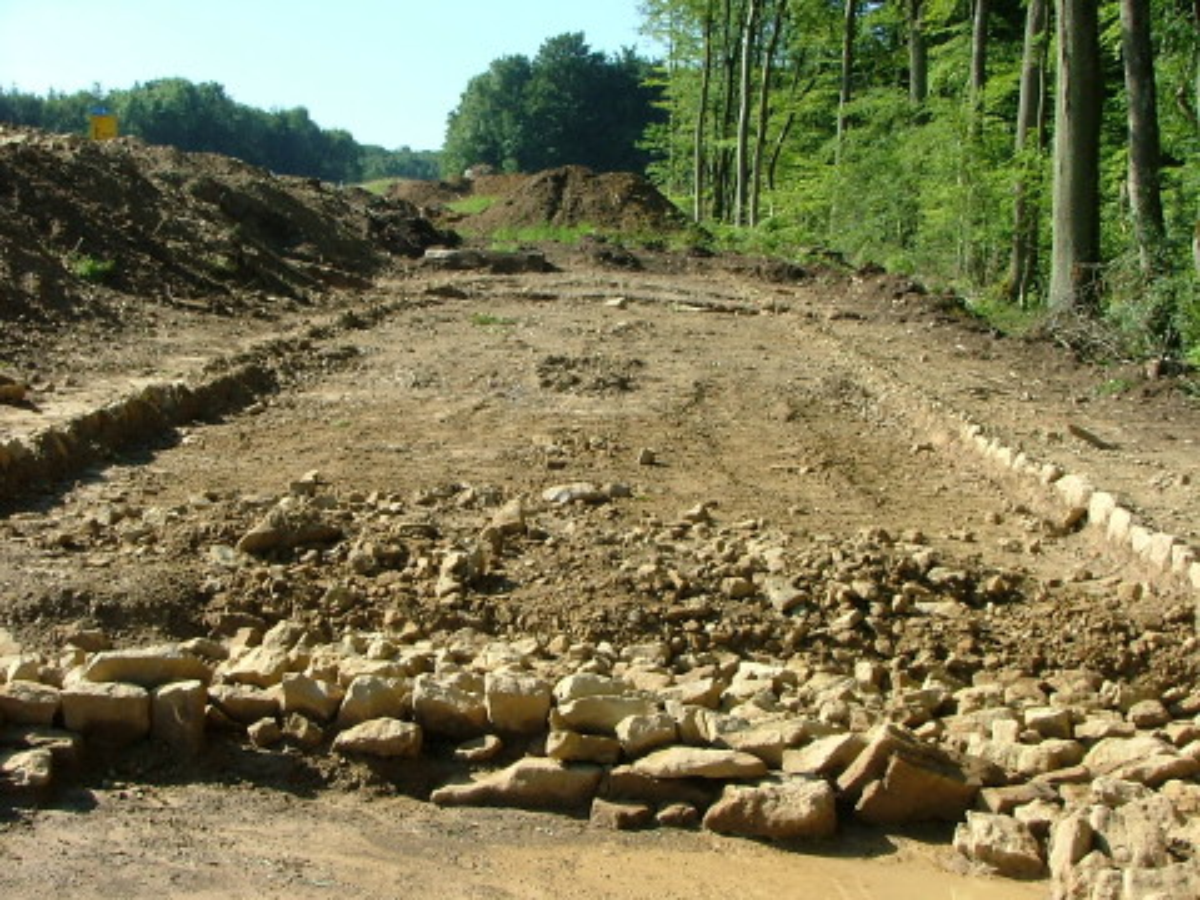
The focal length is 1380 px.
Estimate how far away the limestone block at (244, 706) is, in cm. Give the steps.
Opposite edges: (210, 701), (280, 701)
Actual size ≈ 23.5 cm
Size in pixels = 280 − 210 = 70 px
Distance = focal length × actual size / size in pixels = 1380 × 23.5 / 70 = 463.3 cm
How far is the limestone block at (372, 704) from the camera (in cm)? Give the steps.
Opposite edges: (339, 704), (408, 692)
Actual size ≈ 23.4 cm
Size in pixels = √((408 − 339)² + (704 − 692)²) = 70 px
Distance = focal length × actual size / size in pixels = 1380 × 23.4 / 70 = 461.3 cm
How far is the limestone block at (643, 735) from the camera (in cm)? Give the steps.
Opposite edges: (618, 743), (675, 721)
Actual size ≈ 19.6 cm
Size in pixels = √((675 − 618)² + (743 − 721)²) = 61 px
Distance = focal length × actual size / size in pixels = 1380 × 19.6 / 61 = 443.4 cm
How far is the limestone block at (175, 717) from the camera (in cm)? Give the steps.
Opposite edges: (182, 680), (182, 754)
Actual size ≈ 24.0 cm
Size in pixels = 754 − 680 = 74 px
Distance = focal length × actual size / size in pixels = 1380 × 24.0 / 74 = 447.6 cm
